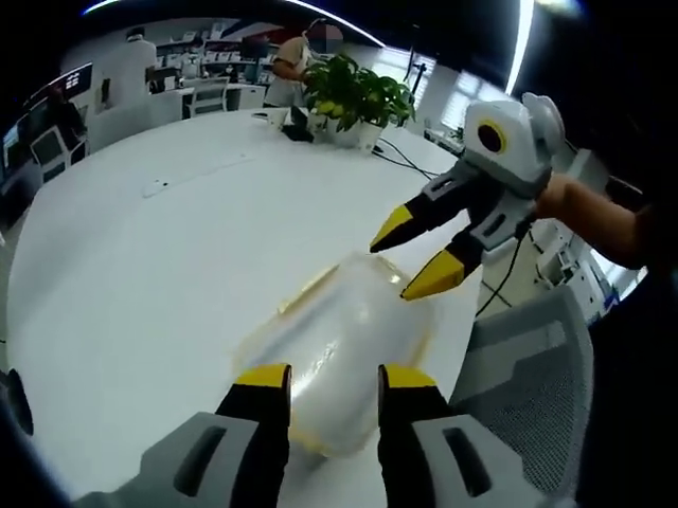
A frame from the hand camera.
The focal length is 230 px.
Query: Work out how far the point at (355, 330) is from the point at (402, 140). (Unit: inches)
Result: 47.2 inches.
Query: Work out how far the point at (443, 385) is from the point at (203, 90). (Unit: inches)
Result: 132.5 inches.
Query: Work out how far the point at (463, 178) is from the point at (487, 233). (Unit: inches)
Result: 2.4 inches.
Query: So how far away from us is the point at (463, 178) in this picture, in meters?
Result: 0.166 meters.
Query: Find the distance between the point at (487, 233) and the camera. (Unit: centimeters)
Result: 13.6 centimeters.
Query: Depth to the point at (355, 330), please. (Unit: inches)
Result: 9.6 inches.
